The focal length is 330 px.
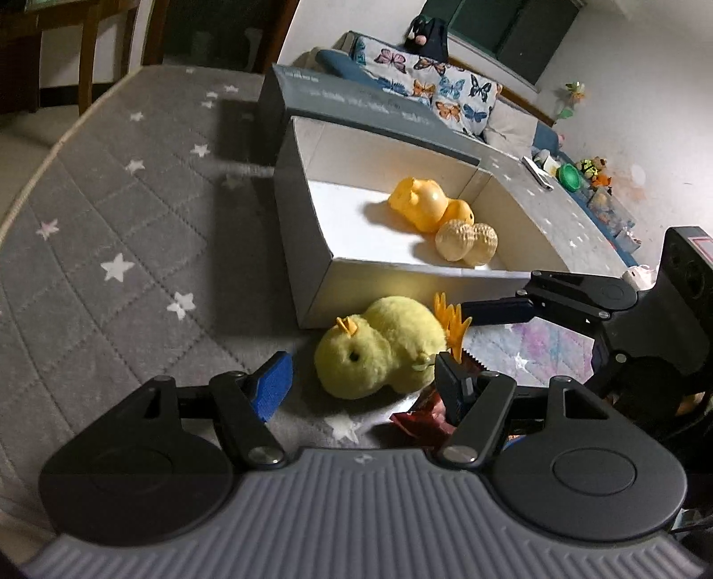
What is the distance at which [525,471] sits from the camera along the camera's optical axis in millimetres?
50

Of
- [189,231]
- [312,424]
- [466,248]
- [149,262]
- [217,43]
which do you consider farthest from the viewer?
[217,43]

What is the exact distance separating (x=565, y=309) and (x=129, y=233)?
0.321 metres

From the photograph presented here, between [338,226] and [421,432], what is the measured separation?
19.3 cm

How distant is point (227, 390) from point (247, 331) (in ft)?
0.387

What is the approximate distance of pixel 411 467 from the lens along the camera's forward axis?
55 millimetres

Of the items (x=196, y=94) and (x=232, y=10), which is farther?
(x=232, y=10)

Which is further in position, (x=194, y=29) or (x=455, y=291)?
(x=194, y=29)

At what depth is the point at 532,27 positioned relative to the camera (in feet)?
7.989

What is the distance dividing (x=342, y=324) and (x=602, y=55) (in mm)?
4025

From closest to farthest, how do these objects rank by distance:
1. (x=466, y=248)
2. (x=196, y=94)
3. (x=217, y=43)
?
(x=466, y=248) → (x=196, y=94) → (x=217, y=43)

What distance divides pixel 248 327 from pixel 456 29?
338.1cm

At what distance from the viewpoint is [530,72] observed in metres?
2.901

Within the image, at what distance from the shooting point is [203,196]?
0.868 feet

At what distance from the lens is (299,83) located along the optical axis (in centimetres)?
36.5

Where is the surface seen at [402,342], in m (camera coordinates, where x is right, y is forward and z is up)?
(0.021, 0.174, -0.034)

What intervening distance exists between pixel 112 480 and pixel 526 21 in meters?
4.018

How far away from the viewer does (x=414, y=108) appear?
0.472m

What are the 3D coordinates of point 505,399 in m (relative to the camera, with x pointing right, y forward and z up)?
(0.038, 0.080, -0.033)

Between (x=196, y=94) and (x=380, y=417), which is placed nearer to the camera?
(x=380, y=417)

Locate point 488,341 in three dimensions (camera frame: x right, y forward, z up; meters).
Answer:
(0.113, 0.282, -0.057)

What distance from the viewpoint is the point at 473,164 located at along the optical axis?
421 millimetres

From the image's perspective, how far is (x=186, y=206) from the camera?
0.249 metres
